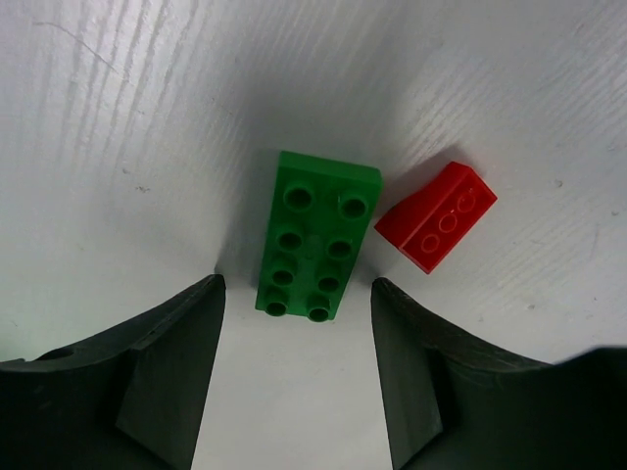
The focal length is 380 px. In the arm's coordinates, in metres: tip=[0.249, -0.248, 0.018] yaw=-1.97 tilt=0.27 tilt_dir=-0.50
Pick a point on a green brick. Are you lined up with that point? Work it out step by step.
Green brick: at (325, 198)
Going straight down, the gripper lands at: (295, 284)
Error right in the picture ≈ 0.010 m
Error up in the picture ≈ 0.044 m
Picture right, in the arm's axes = (cos(yaw), sin(yaw)) = (cos(-1.97), sin(-1.97)) = (-0.389, -0.921)
Picture up, in the arm's axes = (-sin(yaw), cos(yaw)) = (0.921, -0.389)
Move = error right × picture right + error up × picture up = 0.010 × (-0.389, -0.921) + 0.044 × (0.921, -0.389) = (0.037, -0.026) m
Target = tip + move = (0.249, -0.248) + (0.037, -0.026) = (0.286, -0.274) m
Length of the move = √(0.037² + (-0.026)²) = 0.045 m
Lined up (within 0.02 m)? 0.045 ≥ 0.02, so no
